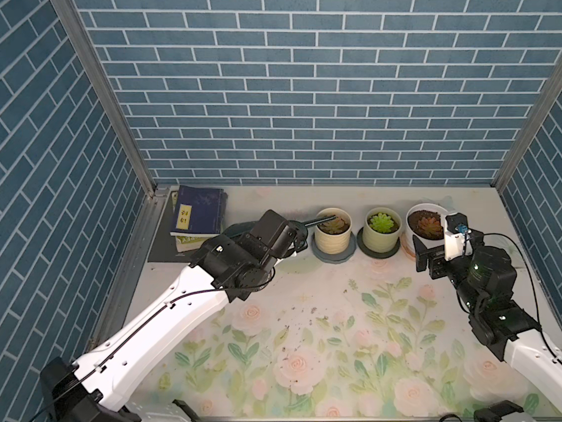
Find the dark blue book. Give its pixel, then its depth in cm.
(191, 200), 108.7 cm
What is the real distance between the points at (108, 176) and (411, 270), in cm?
89.8
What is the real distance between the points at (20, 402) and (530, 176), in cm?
137.7
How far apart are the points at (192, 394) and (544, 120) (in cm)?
116.6
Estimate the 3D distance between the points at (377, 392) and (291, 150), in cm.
72.8
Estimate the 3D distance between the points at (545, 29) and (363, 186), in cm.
64.4
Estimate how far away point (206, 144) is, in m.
1.135
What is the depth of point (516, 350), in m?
0.551
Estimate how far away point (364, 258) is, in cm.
105.2
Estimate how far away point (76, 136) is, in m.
0.886
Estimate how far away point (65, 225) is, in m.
0.839
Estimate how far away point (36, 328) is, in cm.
74.9
